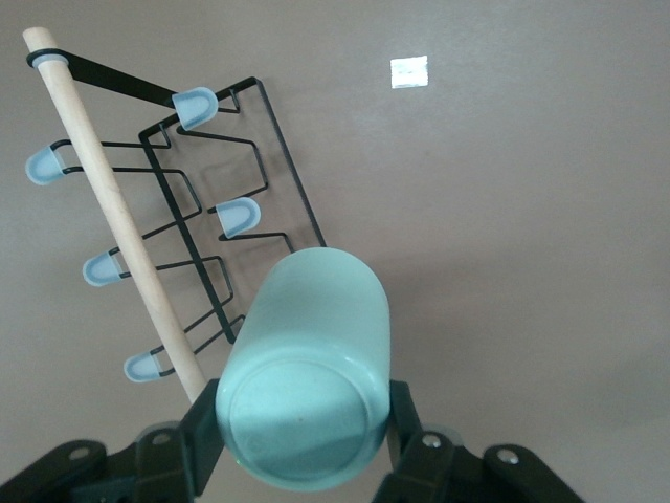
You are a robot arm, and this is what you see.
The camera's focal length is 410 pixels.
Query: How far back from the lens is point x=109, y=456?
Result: Estimated at 0.112 m.
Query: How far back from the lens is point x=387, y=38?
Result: Estimated at 0.344 m.
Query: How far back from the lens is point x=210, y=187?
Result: Estimated at 0.393 m.
